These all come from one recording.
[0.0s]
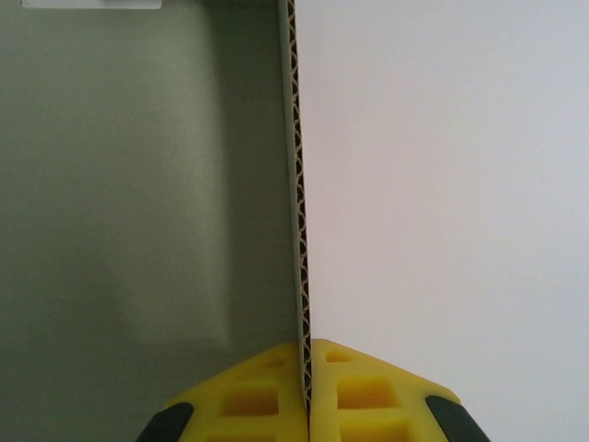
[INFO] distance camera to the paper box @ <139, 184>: 9.3 centimeters
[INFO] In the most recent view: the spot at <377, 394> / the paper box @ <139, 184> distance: 7.5 centimeters
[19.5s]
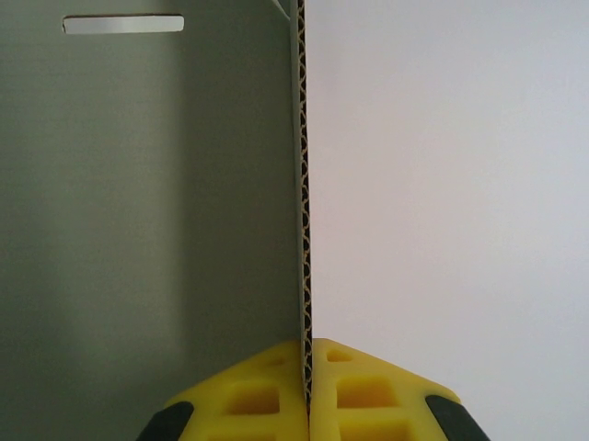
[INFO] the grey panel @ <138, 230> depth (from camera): 9.9 centimeters
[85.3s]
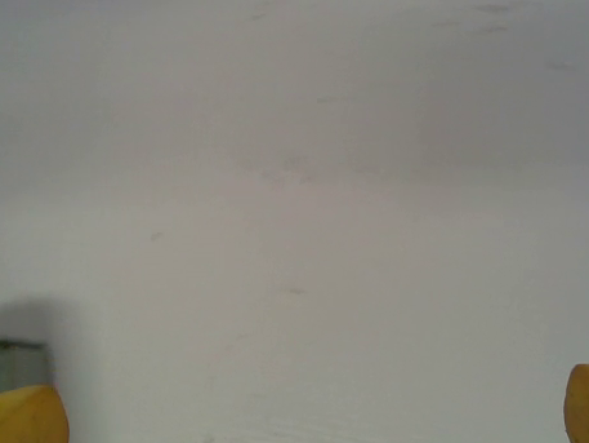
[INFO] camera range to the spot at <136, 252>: 32.6 centimeters
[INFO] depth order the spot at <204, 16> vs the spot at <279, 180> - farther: The spot at <204, 16>
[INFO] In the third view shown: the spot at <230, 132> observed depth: 33.1 centimeters
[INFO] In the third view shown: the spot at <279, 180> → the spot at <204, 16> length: 14.4 centimeters
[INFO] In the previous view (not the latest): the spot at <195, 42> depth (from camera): 9.6 centimeters
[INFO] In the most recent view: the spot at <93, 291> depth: 32.6 centimeters
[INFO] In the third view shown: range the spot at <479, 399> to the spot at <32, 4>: 43.8 centimeters
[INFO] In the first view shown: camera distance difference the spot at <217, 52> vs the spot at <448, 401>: 2.9 centimeters
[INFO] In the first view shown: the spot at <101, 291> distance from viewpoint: 9.3 centimeters
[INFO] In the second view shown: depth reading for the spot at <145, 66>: 9.6 centimeters
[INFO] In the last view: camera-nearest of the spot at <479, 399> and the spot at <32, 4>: The spot at <479, 399>
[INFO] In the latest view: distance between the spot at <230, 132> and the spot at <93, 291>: 13.5 centimeters
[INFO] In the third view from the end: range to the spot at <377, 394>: 7.1 centimeters
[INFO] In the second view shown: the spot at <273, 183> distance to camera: 10.1 centimeters
